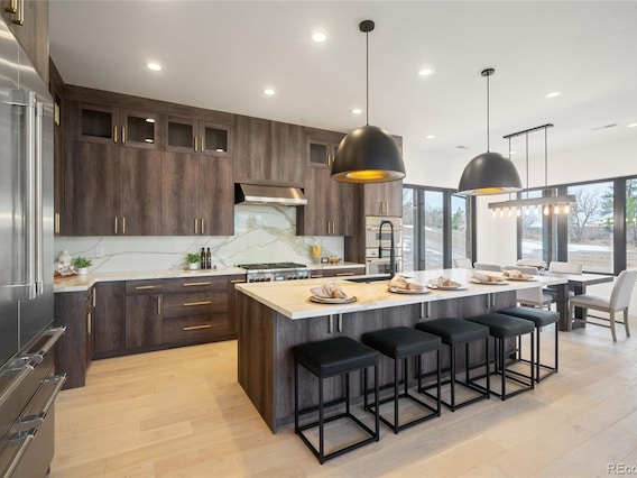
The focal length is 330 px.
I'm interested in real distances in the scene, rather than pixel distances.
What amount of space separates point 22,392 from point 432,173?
6.74 m

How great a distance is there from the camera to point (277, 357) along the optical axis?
7.49ft

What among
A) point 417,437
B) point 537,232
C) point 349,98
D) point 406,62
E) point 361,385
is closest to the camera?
point 417,437

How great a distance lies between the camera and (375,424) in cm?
229

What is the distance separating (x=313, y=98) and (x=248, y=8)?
1.63 metres

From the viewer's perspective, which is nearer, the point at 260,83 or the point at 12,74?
the point at 12,74

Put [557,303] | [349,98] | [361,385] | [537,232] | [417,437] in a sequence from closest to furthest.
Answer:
[417,437]
[361,385]
[349,98]
[557,303]
[537,232]

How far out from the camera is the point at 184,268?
4442mm

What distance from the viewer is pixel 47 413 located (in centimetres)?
163

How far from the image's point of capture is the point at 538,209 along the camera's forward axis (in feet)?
22.0

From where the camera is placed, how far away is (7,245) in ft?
3.91

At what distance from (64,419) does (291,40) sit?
344 centimetres

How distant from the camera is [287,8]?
243 centimetres

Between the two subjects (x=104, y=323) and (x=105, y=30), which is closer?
(x=105, y=30)

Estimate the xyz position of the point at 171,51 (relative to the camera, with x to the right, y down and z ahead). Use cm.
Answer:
(-133, -169, 299)

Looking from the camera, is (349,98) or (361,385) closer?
(361,385)

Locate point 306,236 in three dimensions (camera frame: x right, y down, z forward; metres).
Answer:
(-0.19, -0.04, 5.24)

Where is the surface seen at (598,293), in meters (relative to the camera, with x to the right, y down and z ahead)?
(5.08, 0.99, 5.97)

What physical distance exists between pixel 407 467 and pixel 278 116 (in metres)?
4.16

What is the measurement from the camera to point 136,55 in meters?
3.06

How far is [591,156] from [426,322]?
5.64 meters

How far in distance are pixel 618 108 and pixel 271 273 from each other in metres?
4.90

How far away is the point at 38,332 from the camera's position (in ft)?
5.06
